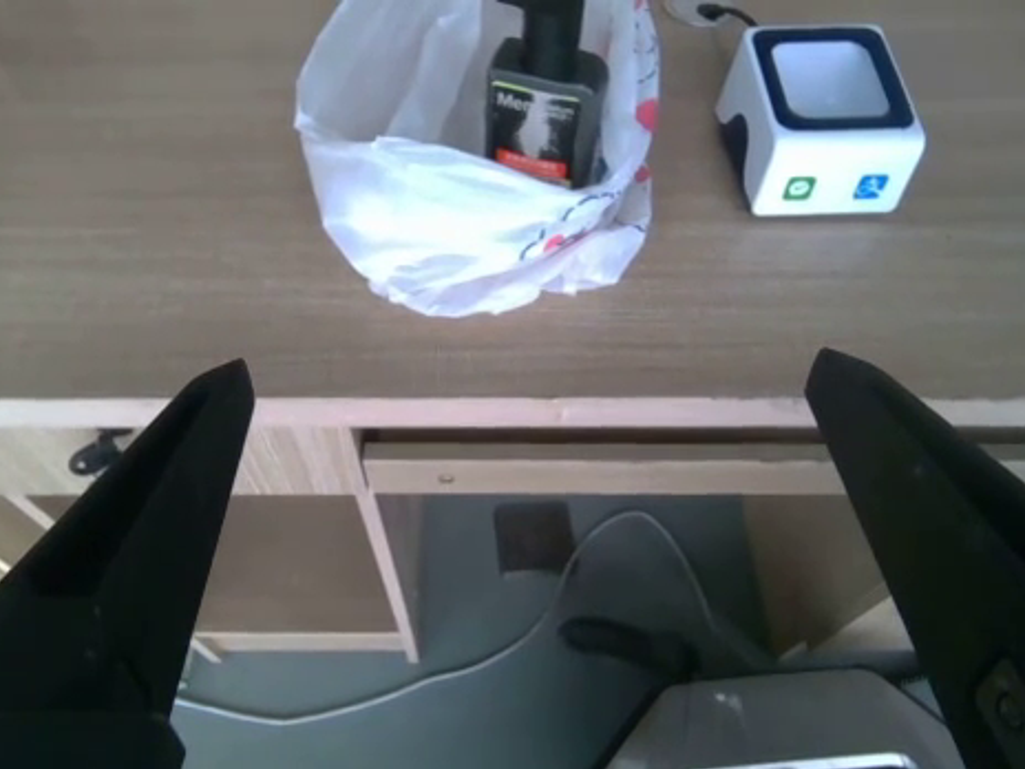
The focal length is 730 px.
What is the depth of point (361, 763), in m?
0.957
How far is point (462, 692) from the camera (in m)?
0.996
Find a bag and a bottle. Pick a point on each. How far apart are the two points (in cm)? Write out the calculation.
Bag: pixel (467, 235), depth ≈ 38.9 cm
Bottle: pixel (544, 76), depth ≈ 39.0 cm
Gap across the image ≈ 9.5 cm
Depth gap = 39.0 - 38.9 = 0.1 cm
Distance = √(gap across the image² + depth gap²) = √(9.5² + 0.1²) = 9.5 cm
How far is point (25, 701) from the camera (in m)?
0.071
